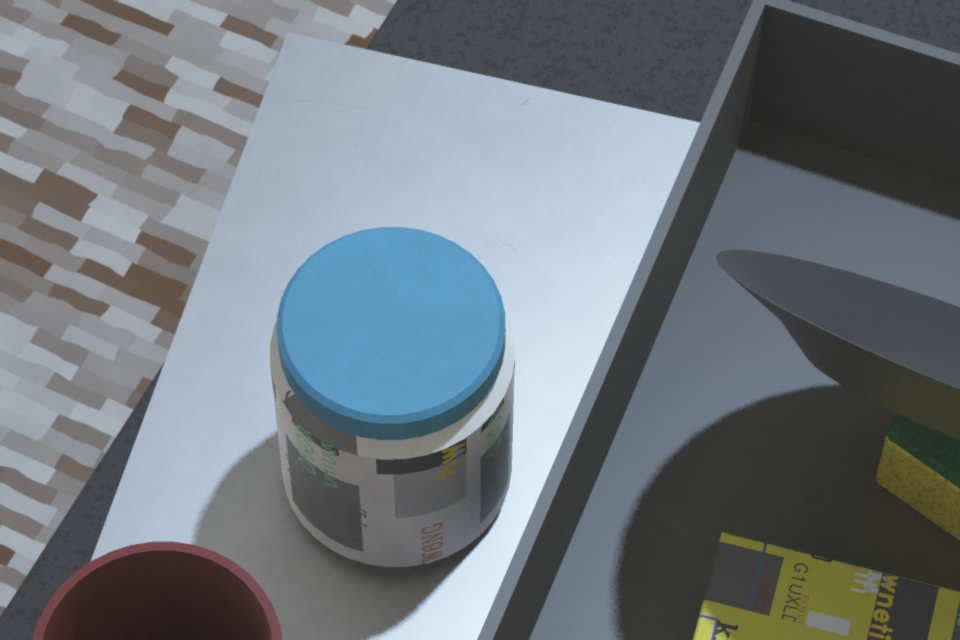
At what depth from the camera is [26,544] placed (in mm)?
2073

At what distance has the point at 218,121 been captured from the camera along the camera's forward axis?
2257 millimetres

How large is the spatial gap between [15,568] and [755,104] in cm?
106.9

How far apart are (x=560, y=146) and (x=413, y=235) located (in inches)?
6.23

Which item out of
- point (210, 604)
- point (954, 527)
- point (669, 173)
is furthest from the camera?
point (669, 173)

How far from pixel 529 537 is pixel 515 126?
0.737ft

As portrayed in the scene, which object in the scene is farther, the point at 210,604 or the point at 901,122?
the point at 901,122

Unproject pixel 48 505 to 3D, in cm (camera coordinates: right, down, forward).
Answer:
(-30.3, 13.0, 208.9)

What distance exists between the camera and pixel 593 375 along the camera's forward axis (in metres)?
0.984

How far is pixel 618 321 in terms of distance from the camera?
995 millimetres

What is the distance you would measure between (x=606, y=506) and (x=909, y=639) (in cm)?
13.4

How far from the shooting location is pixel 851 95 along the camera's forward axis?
3.571ft

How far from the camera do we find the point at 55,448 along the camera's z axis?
83.15 inches

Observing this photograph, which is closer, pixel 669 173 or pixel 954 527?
pixel 954 527

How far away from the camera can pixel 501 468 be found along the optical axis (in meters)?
1.011

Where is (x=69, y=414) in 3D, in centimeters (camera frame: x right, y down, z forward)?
(-29.3, 6.8, 212.6)

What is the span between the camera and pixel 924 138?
1093mm

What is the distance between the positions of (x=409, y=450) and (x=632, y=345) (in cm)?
10.5

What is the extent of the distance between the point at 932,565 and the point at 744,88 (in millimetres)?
188

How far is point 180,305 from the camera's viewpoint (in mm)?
2173

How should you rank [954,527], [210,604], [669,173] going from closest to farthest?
1. [210,604]
2. [954,527]
3. [669,173]

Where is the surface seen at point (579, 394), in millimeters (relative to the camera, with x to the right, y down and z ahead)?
(36, 27, 1067)
